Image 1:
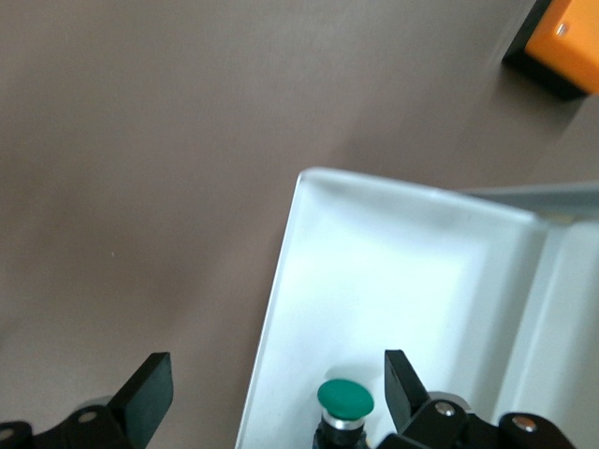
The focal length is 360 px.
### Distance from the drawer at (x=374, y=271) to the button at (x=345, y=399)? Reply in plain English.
The distance separating the button at (x=345, y=399) and the drawer at (x=374, y=271) is roughly 88mm.

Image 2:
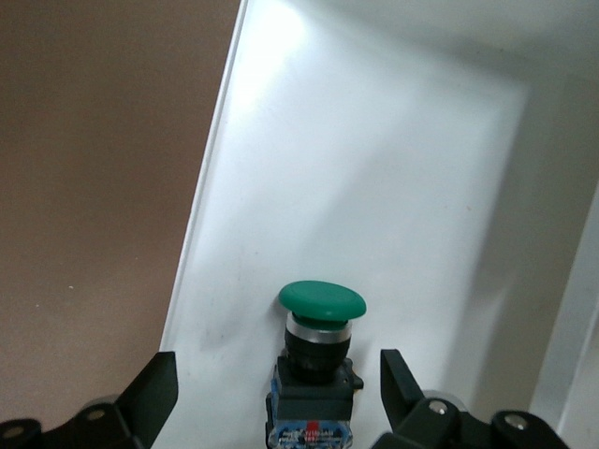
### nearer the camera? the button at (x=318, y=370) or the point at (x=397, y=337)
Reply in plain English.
Of the button at (x=318, y=370) and the point at (x=397, y=337), nearest the camera position is the button at (x=318, y=370).

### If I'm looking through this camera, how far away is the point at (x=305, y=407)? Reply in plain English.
The distance between the lens and the point at (x=305, y=407) is 153mm.

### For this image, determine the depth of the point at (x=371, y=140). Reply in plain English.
From the viewpoint of this photo, the point at (x=371, y=140) is 176mm away.

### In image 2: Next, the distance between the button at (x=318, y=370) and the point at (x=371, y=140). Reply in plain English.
The estimated distance from the point at (x=371, y=140) to the button at (x=318, y=370) is 108mm.

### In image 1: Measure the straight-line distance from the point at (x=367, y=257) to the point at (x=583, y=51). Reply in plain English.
The distance of the point at (x=367, y=257) from the point at (x=583, y=51) is about 227mm.

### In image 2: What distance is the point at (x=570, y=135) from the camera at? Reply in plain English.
The camera sees the point at (x=570, y=135) at a depth of 188mm.

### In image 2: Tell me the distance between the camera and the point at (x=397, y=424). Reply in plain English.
The distance from the camera to the point at (x=397, y=424) is 122mm.

